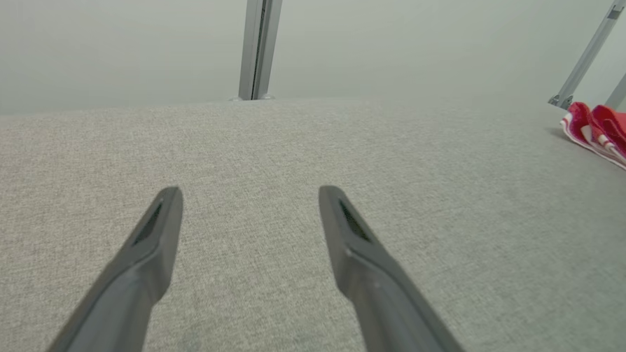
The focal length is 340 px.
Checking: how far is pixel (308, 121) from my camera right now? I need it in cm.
34.0cm.
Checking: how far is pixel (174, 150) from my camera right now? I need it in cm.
25.3cm.
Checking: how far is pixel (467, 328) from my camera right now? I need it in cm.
17.7cm.
